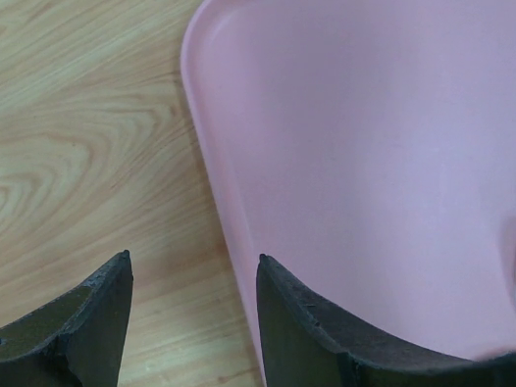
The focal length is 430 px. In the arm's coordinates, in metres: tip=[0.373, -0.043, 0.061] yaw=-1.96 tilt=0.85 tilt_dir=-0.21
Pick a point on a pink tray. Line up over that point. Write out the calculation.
Pink tray: at (396, 92)
Spot straight below the gripper: (214, 245)
Error right in the image ≈ 0.075 m
Error up in the image ≈ 0.068 m
Image right, in the arm's axes = (cos(yaw), sin(yaw)) = (cos(-1.96), sin(-1.96)) = (-0.379, -0.925)
Image up, in the arm's axes = (-sin(yaw), cos(yaw)) = (0.925, -0.379)
Move = error right × image right + error up × image up = 0.075 × (-0.379, -0.925) + 0.068 × (0.925, -0.379) = (0.034, -0.095) m
Goal = tip + move = (0.373, -0.043) + (0.034, -0.095) = (0.407, -0.138) m
Length of the move = √(0.034² + (-0.095)²) = 0.101 m
Lined up to begin with (within 0.02 m)? 0.101 ≥ 0.02, so no
